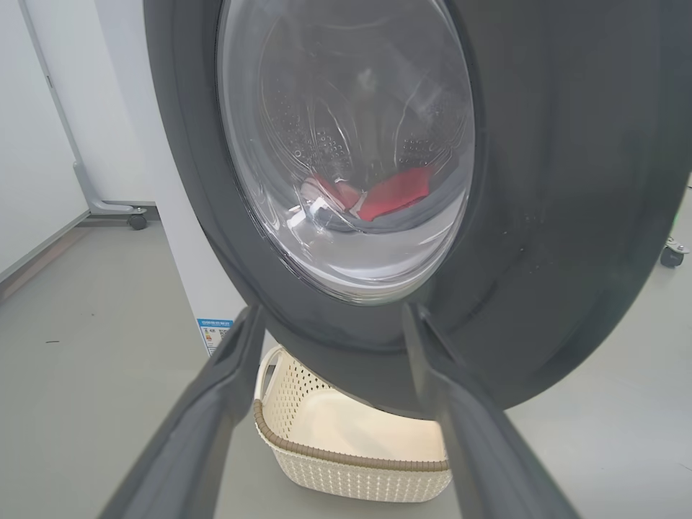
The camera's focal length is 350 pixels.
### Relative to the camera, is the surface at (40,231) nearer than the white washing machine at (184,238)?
No

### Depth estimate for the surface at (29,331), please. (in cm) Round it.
79cm

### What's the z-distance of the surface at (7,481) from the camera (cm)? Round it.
49cm

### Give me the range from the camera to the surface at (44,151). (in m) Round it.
0.98m

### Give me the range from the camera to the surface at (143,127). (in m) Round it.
0.44m

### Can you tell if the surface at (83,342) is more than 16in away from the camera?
Yes

